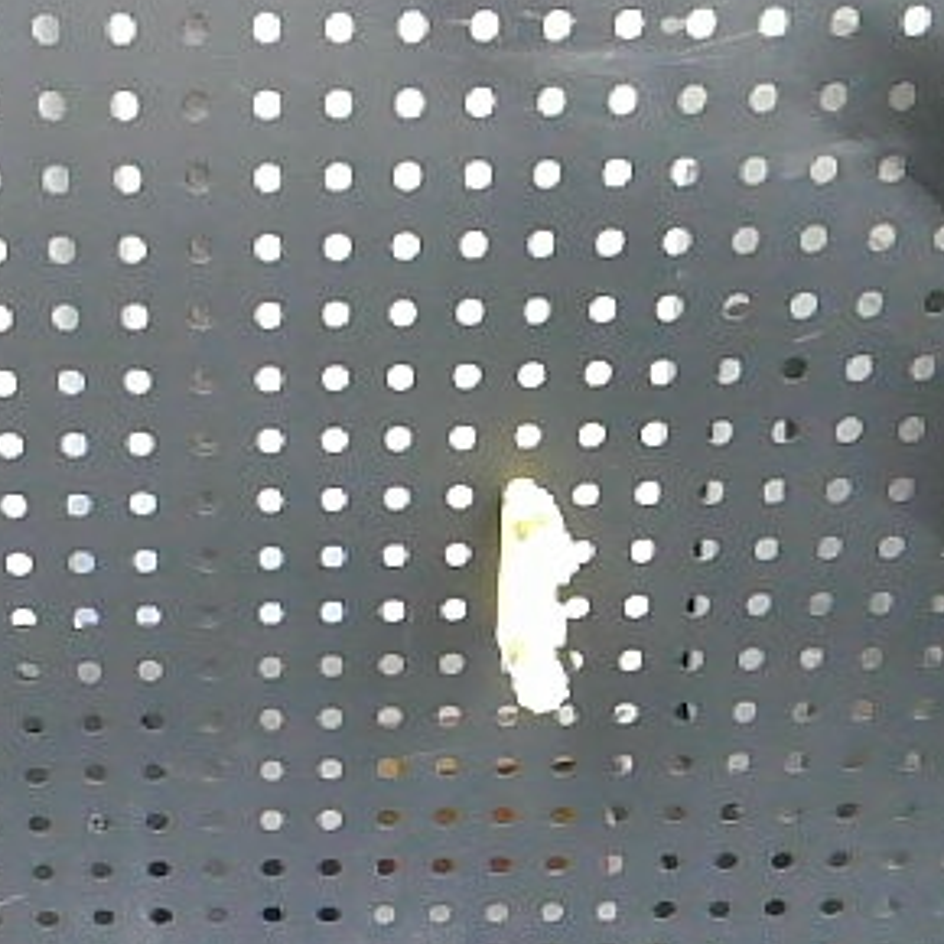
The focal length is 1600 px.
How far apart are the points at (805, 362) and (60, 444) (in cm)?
18.1
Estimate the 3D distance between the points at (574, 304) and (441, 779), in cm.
13.3
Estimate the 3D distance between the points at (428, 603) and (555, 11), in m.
0.144
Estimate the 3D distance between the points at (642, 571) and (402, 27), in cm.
14.5
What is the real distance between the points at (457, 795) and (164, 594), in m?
0.099
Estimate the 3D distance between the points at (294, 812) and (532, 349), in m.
0.141
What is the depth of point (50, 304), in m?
0.372
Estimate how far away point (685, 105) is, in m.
0.361
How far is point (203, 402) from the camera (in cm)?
38.6
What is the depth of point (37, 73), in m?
0.350
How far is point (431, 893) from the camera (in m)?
0.450
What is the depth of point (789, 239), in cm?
37.4
